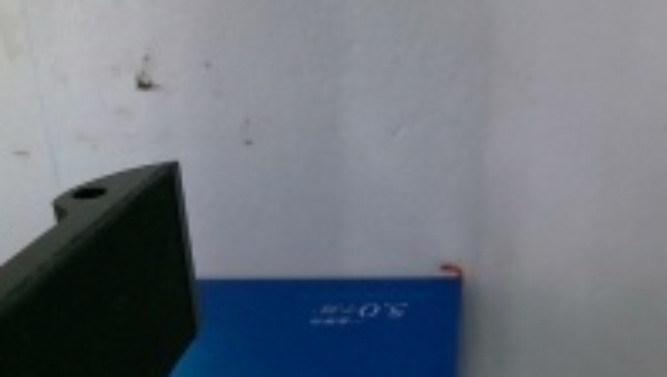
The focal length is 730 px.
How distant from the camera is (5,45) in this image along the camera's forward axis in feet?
0.95

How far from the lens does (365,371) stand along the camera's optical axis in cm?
23.3

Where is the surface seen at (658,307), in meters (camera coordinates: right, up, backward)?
(0.131, -0.049, -0.279)

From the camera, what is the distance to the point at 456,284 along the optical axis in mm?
283

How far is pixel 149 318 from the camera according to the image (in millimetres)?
93

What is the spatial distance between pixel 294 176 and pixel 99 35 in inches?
3.37

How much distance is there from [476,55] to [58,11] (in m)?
0.15

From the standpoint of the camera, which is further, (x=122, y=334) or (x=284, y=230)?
(x=284, y=230)

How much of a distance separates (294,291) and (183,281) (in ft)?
0.63

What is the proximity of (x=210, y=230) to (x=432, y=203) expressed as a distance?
0.288 ft

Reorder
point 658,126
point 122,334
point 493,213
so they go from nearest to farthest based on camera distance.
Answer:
point 122,334, point 658,126, point 493,213

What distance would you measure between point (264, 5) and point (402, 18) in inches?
1.94

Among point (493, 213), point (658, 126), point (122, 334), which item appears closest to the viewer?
point (122, 334)

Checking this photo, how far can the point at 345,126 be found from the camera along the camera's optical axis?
27.8 cm

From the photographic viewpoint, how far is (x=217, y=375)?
24.3 centimetres

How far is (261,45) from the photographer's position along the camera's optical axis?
27.3 cm

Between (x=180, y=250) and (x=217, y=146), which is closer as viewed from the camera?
(x=180, y=250)

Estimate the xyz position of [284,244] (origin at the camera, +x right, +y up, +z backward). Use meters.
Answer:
(-0.018, -0.022, -0.298)

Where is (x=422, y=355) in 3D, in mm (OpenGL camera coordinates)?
(29, -54, -238)

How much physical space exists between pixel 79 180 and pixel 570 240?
0.19 meters

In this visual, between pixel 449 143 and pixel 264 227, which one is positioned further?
pixel 264 227

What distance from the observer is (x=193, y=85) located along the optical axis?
28.3cm

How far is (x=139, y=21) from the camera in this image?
0.913ft
